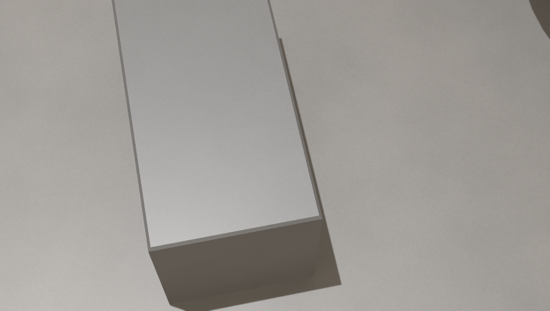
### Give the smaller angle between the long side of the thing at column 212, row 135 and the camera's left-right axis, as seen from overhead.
Approx. 79°

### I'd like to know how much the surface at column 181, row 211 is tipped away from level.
Approx. 0°

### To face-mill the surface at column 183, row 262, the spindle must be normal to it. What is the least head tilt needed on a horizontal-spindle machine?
Approx. 0°

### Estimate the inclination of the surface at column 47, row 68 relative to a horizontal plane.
Approx. 0°

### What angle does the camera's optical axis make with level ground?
Approx. 65°

